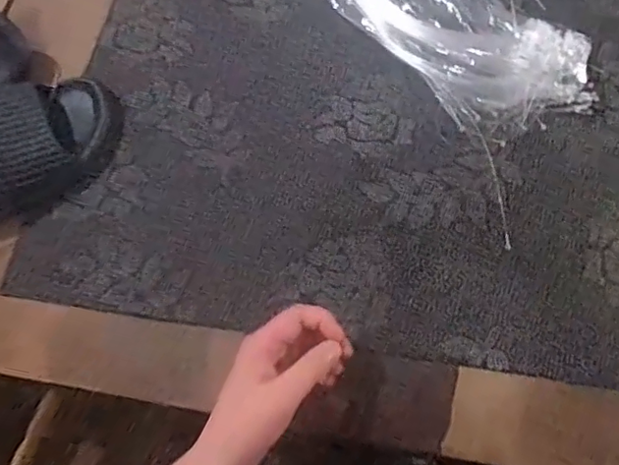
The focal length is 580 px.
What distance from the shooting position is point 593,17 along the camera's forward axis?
540 millimetres

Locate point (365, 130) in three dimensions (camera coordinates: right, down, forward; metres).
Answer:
(0.055, -0.100, 0.549)

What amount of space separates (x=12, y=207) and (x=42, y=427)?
0.20 meters

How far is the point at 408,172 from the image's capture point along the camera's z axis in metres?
0.54

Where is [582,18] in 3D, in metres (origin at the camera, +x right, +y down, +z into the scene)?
(0.281, -0.218, 0.542)

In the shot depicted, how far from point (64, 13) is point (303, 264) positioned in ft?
1.25

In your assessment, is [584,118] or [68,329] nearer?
[584,118]

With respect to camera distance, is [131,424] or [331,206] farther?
[131,424]

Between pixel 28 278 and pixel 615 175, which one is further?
pixel 28 278

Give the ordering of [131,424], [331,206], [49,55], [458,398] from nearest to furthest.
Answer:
[458,398] → [331,206] → [49,55] → [131,424]

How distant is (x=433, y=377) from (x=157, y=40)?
0.43m

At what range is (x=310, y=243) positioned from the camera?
0.53 metres

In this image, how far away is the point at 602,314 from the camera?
479mm

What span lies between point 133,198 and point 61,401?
192 millimetres

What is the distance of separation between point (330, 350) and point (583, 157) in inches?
11.37

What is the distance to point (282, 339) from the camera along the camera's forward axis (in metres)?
0.45

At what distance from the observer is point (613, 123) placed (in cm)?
51.4

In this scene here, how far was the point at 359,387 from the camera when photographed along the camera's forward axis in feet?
1.65

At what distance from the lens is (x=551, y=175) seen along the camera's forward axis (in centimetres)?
51.0

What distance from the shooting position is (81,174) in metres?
0.57

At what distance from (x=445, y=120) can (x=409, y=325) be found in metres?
0.19

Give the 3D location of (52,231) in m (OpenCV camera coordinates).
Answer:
(-0.235, -0.005, 0.571)

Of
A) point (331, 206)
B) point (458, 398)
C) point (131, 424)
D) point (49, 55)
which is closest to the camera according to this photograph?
point (458, 398)
